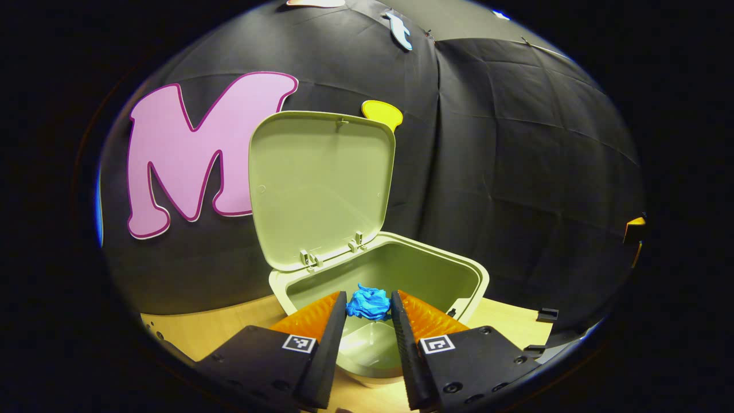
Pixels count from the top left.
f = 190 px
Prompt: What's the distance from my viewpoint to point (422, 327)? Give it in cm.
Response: About 7.7 cm.

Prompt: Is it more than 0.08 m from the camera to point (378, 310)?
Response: Yes.

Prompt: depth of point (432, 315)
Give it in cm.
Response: About 9.1 cm.

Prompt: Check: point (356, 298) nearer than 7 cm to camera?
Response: No.

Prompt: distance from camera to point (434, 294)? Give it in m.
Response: About 0.238 m.

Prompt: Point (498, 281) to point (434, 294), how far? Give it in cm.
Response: About 64.1 cm.

